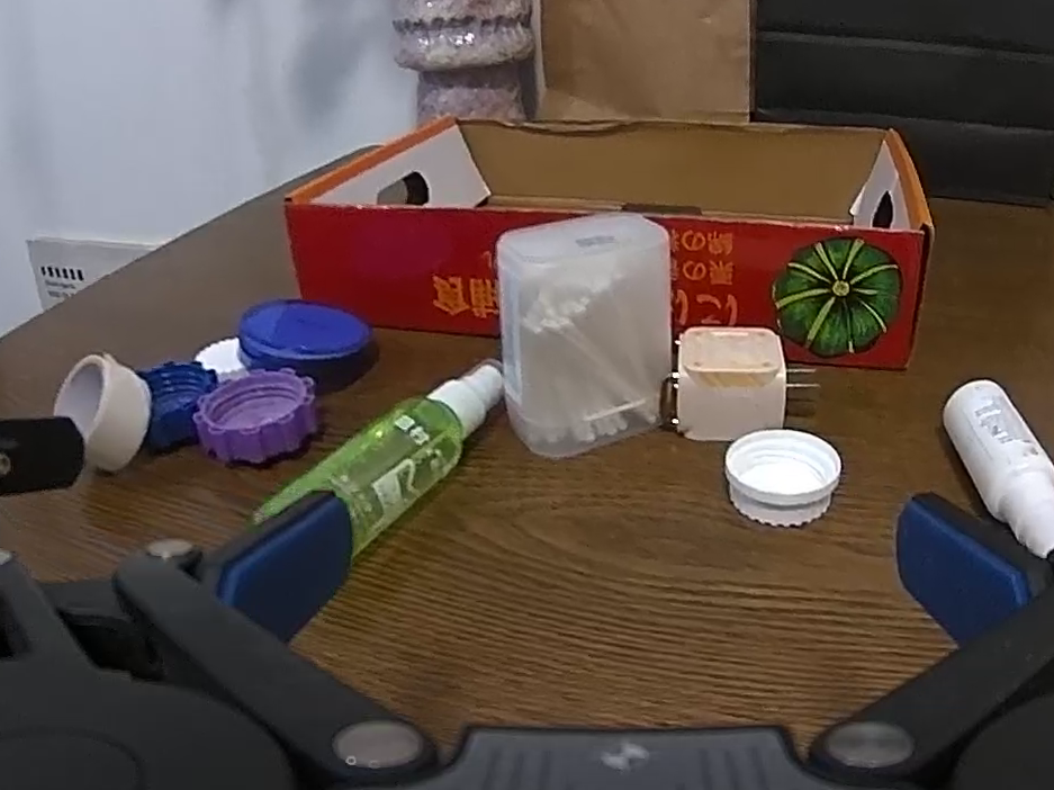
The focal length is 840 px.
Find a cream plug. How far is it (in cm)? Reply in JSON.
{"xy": [730, 383], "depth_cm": 32.1}
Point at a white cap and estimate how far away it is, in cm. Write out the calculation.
Location: (782, 477)
Edge pixels: (724, 478), (839, 478)
Apparent size = 839 - 724 = 115 px
Physical size ≈ 4.0 cm
Distance from the camera = focal length · physical size / apparent size = 840 · 4.0 / 115 = 29.2 cm
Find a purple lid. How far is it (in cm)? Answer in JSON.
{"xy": [255, 416], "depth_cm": 31.9}
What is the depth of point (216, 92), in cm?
94.5
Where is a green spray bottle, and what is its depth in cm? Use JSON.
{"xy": [398, 456], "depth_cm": 27.8}
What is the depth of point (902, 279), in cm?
36.1
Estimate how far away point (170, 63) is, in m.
0.949
